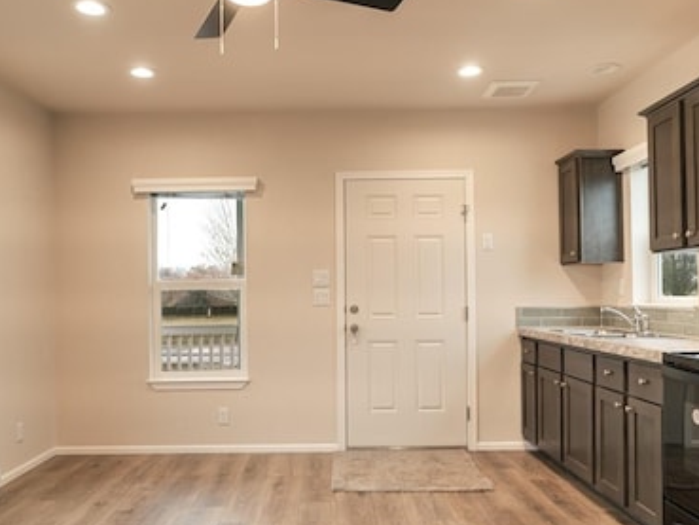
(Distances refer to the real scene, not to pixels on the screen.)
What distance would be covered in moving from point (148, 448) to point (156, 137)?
2.39m

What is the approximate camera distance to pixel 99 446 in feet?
13.7

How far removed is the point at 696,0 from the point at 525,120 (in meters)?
1.60

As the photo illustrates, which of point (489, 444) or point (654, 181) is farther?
point (489, 444)

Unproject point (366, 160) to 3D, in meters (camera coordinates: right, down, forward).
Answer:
(0.13, -0.78, 4.40)

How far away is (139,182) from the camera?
4.26 metres

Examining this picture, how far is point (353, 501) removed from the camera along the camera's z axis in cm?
320

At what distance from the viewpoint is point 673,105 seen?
3.08 meters

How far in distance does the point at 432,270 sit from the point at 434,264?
0.05 meters

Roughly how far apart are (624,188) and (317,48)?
2.35 meters

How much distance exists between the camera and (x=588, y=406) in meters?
3.27

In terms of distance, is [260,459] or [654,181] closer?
[654,181]

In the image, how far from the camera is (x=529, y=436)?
4130mm

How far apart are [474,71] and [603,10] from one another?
87cm

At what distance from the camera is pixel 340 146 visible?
439cm

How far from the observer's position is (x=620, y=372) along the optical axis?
2926mm

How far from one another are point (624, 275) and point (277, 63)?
2769mm

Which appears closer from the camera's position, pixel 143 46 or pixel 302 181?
pixel 143 46

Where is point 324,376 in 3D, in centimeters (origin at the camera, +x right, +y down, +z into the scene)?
(-19, 88, 429)

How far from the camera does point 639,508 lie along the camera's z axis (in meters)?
2.74

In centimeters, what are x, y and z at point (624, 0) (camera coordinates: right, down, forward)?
(134, -127, 288)
